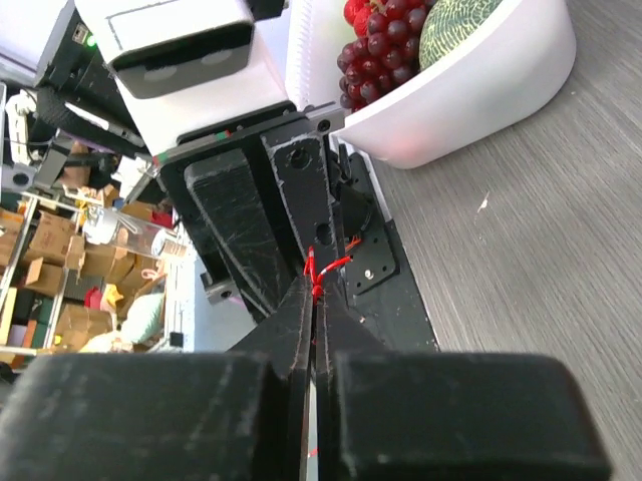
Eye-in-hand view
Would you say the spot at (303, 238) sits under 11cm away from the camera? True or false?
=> false
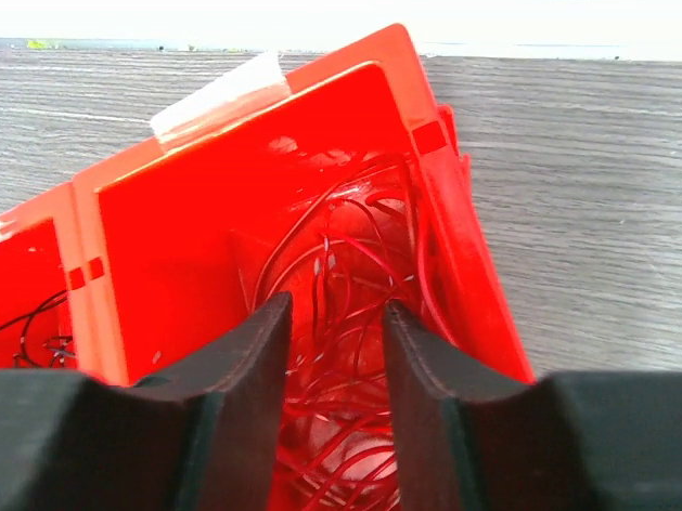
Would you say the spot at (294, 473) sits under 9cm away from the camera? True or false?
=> false
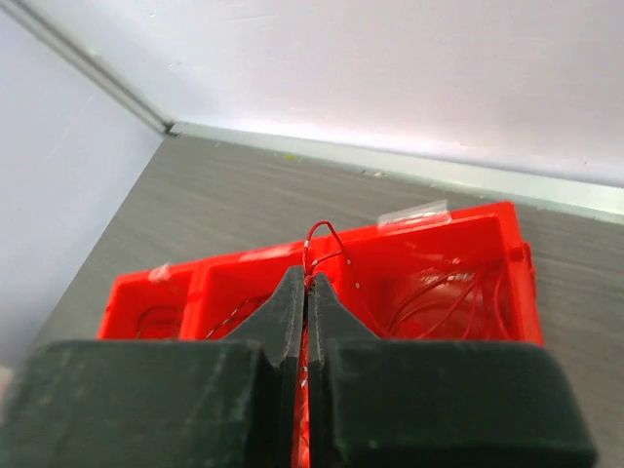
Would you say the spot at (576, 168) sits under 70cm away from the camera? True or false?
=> true
